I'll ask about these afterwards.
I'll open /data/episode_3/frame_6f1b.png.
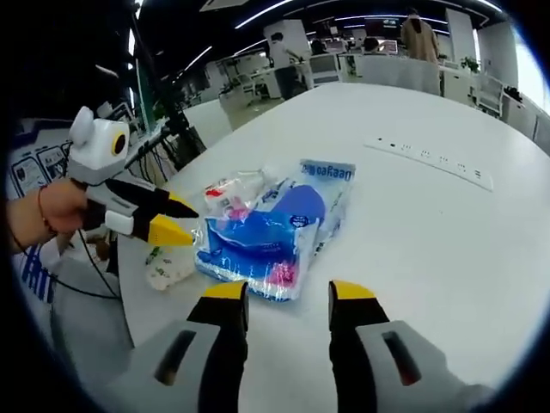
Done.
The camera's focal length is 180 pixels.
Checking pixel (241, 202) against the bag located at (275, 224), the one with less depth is the bag located at (275, 224).
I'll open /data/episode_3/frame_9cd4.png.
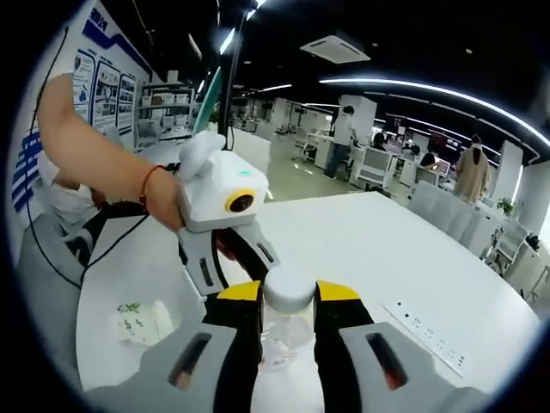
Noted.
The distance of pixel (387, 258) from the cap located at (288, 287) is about 0.424 metres.
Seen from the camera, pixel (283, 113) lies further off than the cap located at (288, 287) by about 4.962 metres.
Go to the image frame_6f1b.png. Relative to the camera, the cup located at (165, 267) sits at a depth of 0.188 metres.
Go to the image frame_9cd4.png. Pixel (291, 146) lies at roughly 4.992 metres from the camera.
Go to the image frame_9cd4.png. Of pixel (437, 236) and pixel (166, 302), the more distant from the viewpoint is pixel (437, 236).
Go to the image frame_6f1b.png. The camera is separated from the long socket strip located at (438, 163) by 0.239 metres.
